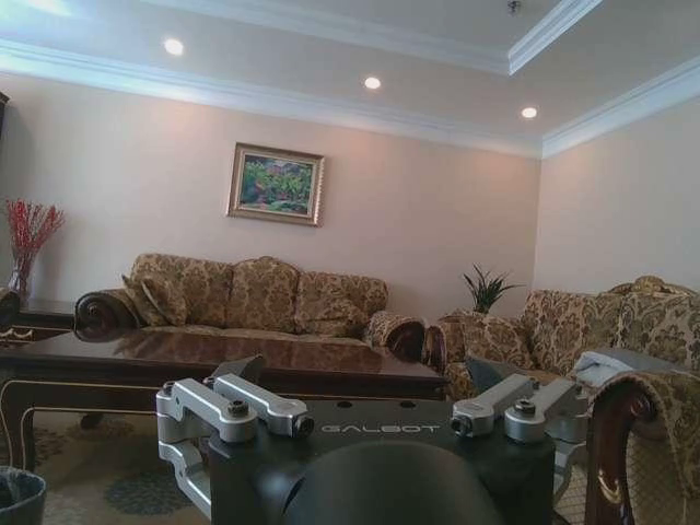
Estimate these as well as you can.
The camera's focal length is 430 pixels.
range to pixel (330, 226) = 3.91 metres
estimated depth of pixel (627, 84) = 3.18 metres
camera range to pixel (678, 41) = 2.63 metres
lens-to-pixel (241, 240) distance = 3.76 metres
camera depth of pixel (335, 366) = 1.84 metres
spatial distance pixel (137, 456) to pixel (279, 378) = 0.84 metres
